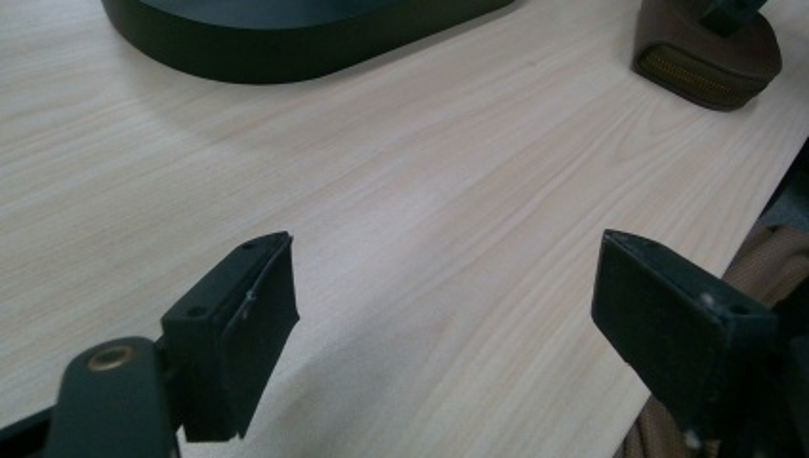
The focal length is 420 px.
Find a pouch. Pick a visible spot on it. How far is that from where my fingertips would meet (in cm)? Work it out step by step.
Where the fingertips would meet: pixel (439, 256), depth ~ 11.4 cm
Pouch: pixel (708, 50), depth ~ 25.3 cm
Forward = object depth - fingertip depth = 25.3 - 11.4 = 13.9 cm
Right of the fingertips ~ 17.8 cm
Down from the fingertips ~ -11.8 cm
Straight-line distance = sqrt(forward**2 + right**2 + down**2) = sqrt(13.9**2 + 17.8**2 + (-11.8)**2) = 25.5 cm
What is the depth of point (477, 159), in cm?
20.1
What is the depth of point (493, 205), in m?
0.187
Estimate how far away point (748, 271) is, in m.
0.266
